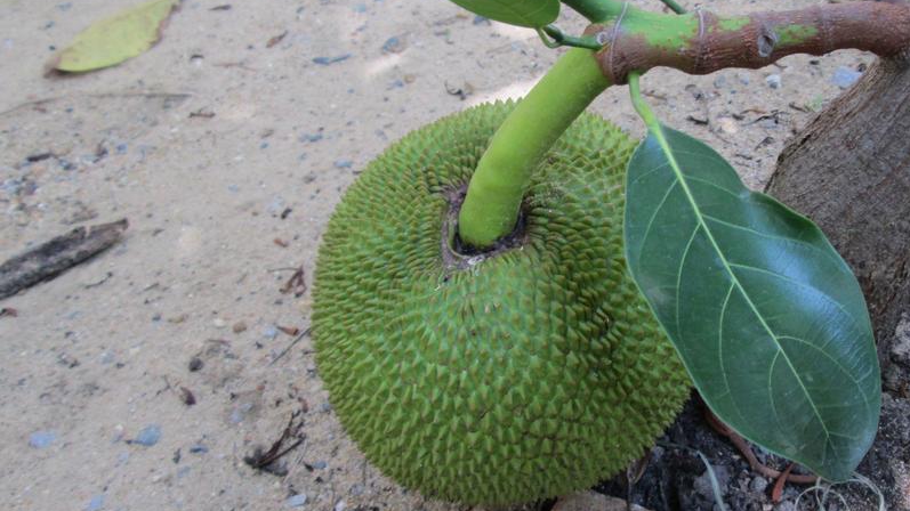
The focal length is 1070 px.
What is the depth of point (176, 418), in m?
0.795
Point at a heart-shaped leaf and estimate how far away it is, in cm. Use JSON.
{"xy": [751, 303], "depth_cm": 46.7}
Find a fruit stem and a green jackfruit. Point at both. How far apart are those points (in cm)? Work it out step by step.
Fruit stem: pixel (526, 146), depth: about 54.5 cm
Green jackfruit: pixel (491, 324), depth: about 55.5 cm
Gap in the image plane: about 9.3 cm
Depth gap = 55.5 - 54.5 = 1.0 cm
Straight-line distance = sqrt(gap in the image plane^2 + depth gap^2) = sqrt(9.3^2 + 1.0^2) = 9.4 cm
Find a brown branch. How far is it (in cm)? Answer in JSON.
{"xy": [750, 38], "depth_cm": 49.3}
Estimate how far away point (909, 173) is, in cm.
60.4
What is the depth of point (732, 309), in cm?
46.6
